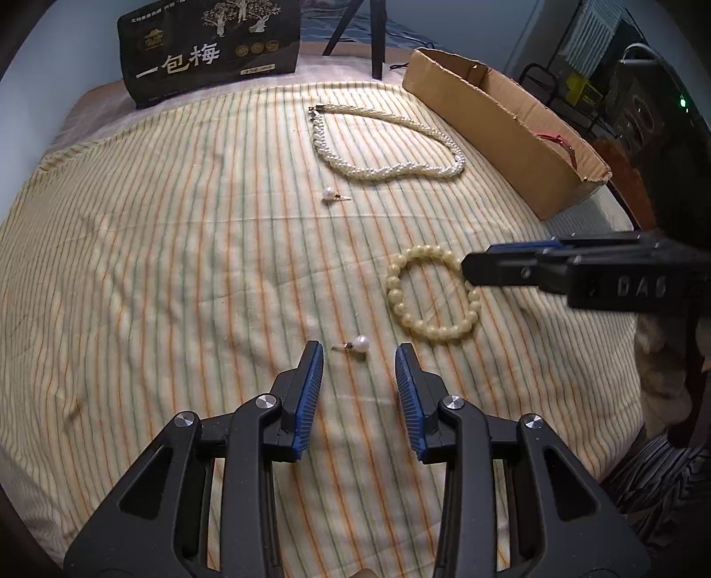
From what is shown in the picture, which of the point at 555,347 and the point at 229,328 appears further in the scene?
the point at 555,347

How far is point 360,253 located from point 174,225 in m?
0.12

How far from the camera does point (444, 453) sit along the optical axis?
0.07 meters

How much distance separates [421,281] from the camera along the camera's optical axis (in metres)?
0.16

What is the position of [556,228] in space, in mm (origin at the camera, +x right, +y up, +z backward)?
(200, 53, -217)

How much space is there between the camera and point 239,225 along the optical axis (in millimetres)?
156

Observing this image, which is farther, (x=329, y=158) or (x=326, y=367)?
(x=329, y=158)

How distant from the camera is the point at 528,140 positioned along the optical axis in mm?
181

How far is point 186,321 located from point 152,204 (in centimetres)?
9.8

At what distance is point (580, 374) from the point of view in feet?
0.48

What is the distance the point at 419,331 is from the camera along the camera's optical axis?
145mm

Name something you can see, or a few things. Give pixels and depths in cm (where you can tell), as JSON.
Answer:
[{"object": "yellow bead bracelet", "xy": [426, 331]}, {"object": "open cardboard box", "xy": [510, 124], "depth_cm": 18.8}, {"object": "twisted pearl necklace", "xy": [386, 171]}, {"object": "dark tripod leg", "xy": [378, 40]}, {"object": "black printed bag", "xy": [208, 53]}, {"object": "pearl earring", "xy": [361, 343], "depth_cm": 13.5}]

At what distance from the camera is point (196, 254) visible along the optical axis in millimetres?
141

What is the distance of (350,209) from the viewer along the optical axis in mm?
175

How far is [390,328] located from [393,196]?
0.314 feet

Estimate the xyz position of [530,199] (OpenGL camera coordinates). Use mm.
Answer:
(165, 77, -214)

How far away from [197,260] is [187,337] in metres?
0.05

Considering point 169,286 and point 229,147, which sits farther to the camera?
point 229,147
